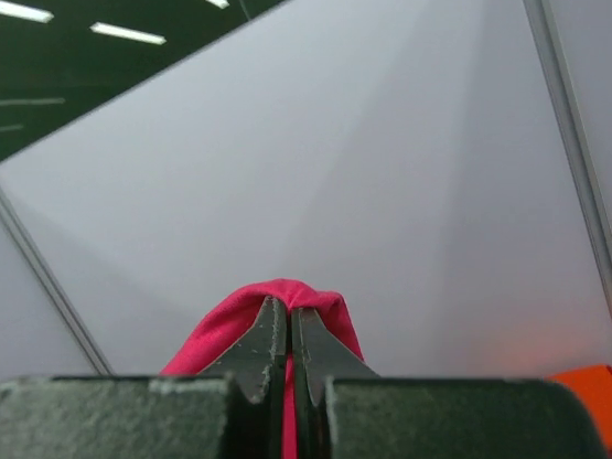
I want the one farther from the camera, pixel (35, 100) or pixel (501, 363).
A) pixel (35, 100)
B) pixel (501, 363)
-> A
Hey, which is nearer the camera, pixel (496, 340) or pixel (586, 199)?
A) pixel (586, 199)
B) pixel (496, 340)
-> A
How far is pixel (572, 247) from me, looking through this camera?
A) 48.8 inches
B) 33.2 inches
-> B
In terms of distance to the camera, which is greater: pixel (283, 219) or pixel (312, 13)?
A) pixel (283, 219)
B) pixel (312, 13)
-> A
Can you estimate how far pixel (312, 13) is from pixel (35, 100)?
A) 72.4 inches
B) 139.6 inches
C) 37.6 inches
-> B
